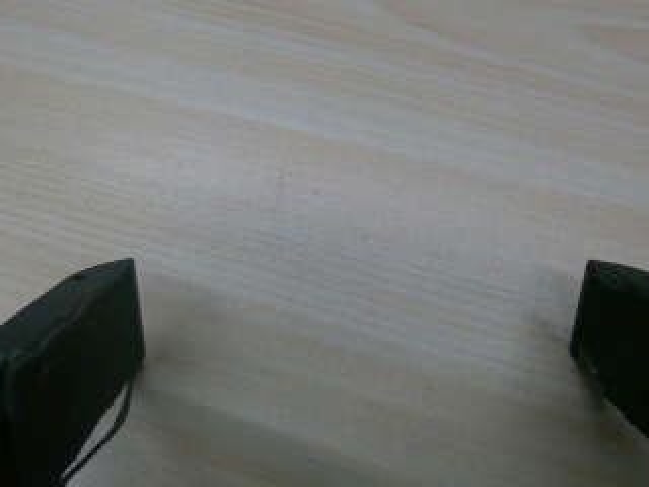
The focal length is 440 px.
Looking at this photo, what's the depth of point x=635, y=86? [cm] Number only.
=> 13.0
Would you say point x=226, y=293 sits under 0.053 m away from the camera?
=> No
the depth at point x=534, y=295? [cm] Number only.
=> 10.3
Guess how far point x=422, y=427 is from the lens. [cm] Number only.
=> 9.1
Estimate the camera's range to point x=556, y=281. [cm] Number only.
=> 10.5
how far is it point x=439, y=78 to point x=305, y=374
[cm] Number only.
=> 9.4
